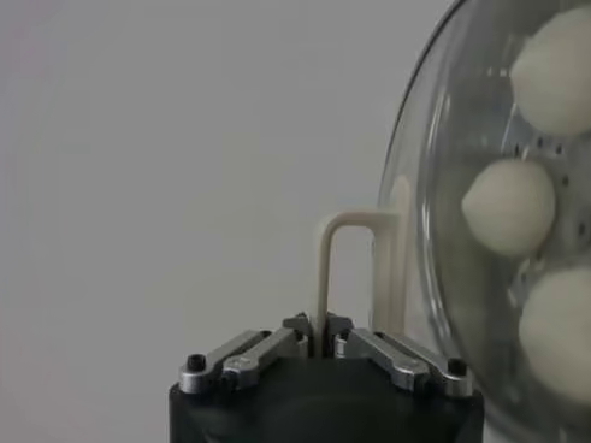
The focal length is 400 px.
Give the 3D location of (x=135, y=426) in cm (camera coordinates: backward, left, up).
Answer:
(-48.8, 19.9, -25.5)

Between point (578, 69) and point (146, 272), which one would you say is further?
point (146, 272)

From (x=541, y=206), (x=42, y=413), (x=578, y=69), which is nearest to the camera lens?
(x=578, y=69)

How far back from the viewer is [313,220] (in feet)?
1.69

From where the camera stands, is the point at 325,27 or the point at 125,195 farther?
the point at 325,27

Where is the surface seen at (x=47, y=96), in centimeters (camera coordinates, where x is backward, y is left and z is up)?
(-50.2, 31.3, 15.7)

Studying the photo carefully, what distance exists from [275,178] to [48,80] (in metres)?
0.31

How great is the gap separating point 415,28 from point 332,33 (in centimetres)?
11.5

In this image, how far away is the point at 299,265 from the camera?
50.8 cm

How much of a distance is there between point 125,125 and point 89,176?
0.08 meters

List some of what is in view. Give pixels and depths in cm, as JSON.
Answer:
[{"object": "baozi", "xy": [508, 205], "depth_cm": 27.8}]

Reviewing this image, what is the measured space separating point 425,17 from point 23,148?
0.56 meters

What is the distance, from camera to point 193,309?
49.9 centimetres

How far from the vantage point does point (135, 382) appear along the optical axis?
1.608 feet

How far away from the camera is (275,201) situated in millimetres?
515

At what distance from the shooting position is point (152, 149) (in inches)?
20.02

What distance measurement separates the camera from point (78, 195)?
500mm

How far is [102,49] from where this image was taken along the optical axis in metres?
0.51
